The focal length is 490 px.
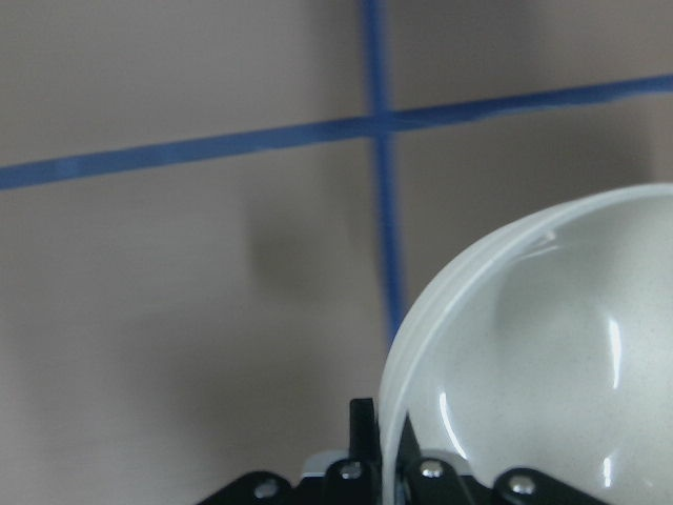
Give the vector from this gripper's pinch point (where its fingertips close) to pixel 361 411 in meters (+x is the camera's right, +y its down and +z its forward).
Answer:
(-0.006, -0.010, -0.012)

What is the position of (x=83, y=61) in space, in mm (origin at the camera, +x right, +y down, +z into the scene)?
(-112, -84, 213)

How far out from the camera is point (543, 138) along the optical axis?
24.9cm

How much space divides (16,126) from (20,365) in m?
0.107

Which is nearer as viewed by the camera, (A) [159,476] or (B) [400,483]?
(B) [400,483]

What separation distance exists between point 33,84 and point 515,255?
0.711ft

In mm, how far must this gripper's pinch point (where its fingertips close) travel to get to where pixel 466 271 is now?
65

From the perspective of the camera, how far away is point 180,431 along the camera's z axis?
239 millimetres

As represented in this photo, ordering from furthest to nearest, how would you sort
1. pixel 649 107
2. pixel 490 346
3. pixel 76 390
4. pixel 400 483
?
pixel 649 107 → pixel 76 390 → pixel 490 346 → pixel 400 483

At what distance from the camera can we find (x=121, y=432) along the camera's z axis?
23.4 centimetres

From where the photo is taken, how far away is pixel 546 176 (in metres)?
0.250

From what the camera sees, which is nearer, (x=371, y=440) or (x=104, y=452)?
(x=371, y=440)

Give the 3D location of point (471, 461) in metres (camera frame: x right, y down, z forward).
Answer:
(0.056, 0.088, 0.208)

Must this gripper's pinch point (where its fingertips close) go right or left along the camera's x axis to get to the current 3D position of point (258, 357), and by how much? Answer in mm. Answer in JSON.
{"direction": "left", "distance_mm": 52}

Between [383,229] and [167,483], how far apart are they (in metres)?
0.164

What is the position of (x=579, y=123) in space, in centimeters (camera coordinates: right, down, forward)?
(12.4, -6.7, 25.1)

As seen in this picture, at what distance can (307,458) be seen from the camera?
0.821 feet

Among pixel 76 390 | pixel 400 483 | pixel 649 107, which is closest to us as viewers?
pixel 400 483

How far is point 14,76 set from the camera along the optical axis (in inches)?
8.23

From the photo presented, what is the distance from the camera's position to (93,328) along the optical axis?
226 millimetres

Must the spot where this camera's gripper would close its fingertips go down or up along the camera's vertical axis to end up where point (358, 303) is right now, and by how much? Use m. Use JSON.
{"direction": "up", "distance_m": 0.033}

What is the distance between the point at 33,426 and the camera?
0.745 feet

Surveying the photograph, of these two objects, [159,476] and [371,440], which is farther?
[159,476]

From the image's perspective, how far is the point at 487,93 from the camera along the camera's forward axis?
0.790ft

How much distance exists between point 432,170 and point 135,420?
189 millimetres

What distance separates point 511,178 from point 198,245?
0.159 meters

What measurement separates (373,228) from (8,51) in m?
0.178
